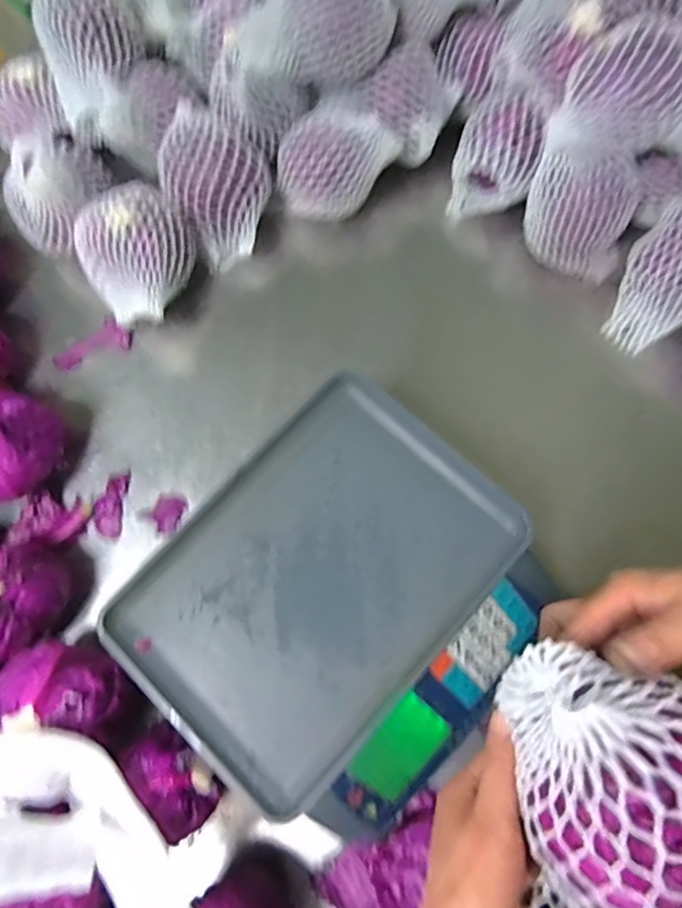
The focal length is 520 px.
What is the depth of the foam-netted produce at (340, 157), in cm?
66.9
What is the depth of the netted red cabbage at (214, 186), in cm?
67.0
